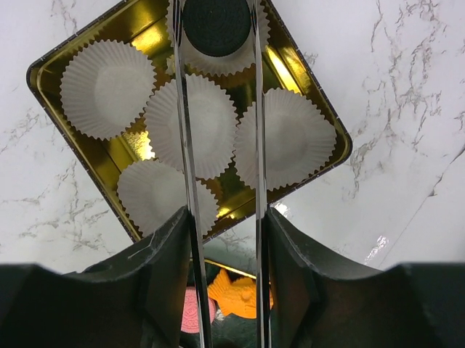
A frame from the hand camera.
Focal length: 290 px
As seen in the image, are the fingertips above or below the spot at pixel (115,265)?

above

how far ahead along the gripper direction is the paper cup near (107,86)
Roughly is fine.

12 centimetres

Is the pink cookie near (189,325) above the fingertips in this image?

no

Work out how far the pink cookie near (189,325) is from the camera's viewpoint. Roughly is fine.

26 centimetres

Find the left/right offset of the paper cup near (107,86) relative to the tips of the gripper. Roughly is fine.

left 9 centimetres

